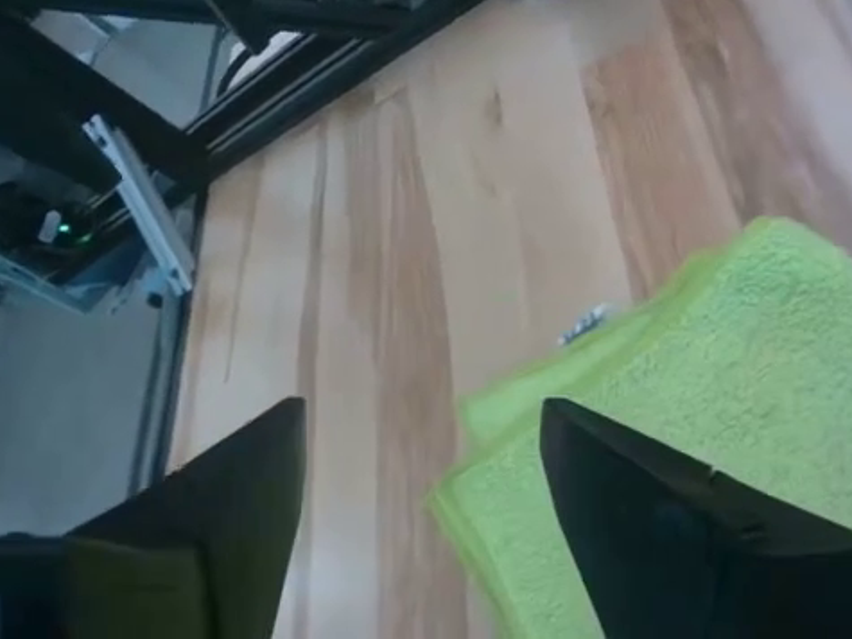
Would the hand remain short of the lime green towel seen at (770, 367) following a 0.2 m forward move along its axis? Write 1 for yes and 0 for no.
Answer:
0
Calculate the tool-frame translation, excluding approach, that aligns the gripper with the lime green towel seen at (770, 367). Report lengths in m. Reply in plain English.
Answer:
Shift 0.125 m right and 0.027 m down.
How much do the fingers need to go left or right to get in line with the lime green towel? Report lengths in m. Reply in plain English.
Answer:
Approximately 0.125 m right.
